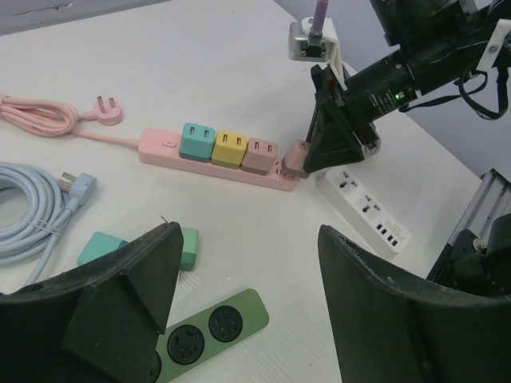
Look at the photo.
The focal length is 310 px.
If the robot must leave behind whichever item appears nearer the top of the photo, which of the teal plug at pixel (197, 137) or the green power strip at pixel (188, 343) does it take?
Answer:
the green power strip
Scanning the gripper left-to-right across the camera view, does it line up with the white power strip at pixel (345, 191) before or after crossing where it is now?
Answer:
after
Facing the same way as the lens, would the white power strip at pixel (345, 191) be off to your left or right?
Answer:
right
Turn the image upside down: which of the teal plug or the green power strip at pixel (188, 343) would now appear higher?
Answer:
the green power strip
